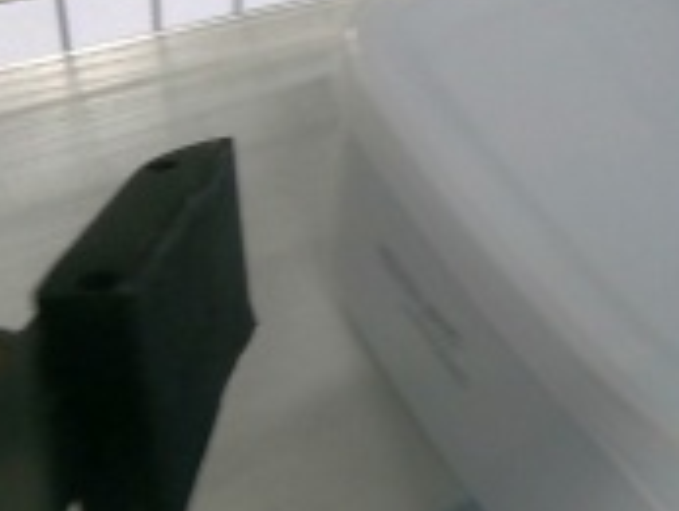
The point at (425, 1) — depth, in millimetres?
162 millimetres

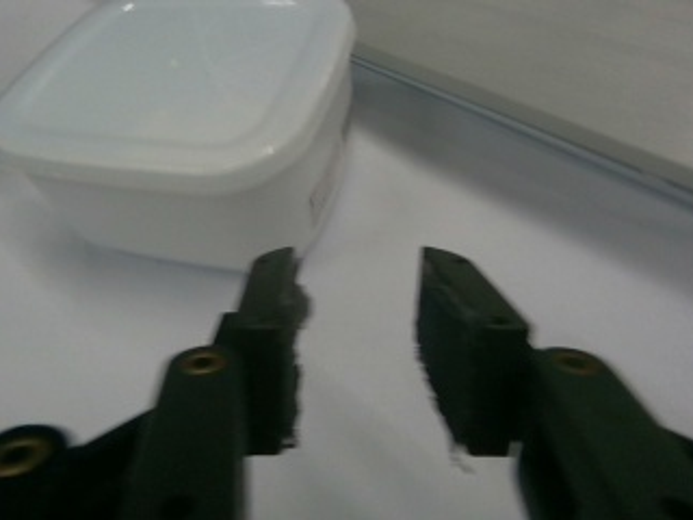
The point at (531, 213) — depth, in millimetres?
200 millimetres

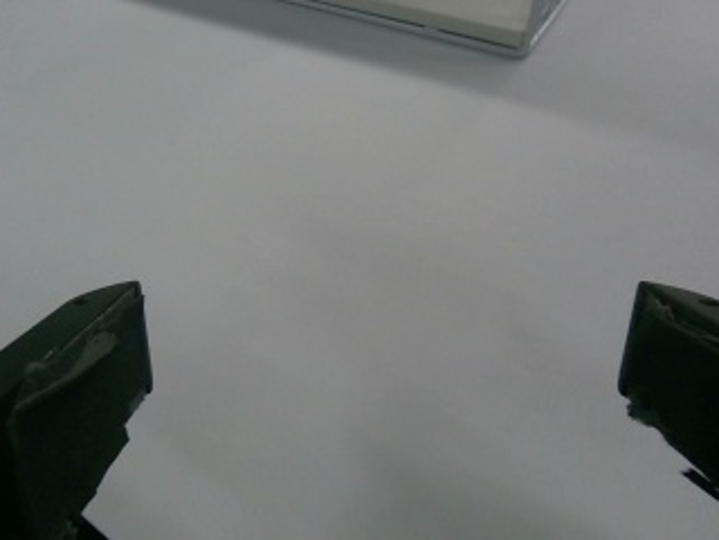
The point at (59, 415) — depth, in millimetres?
62 millimetres

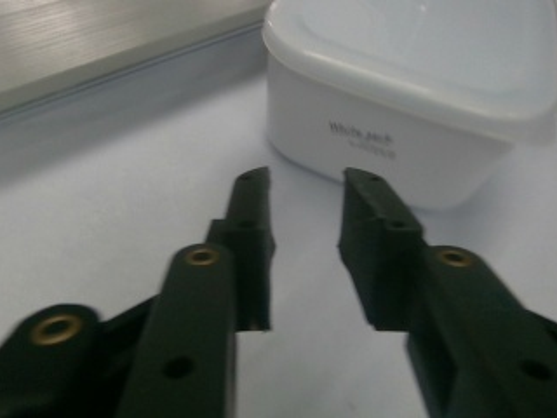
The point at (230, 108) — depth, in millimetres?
208 millimetres

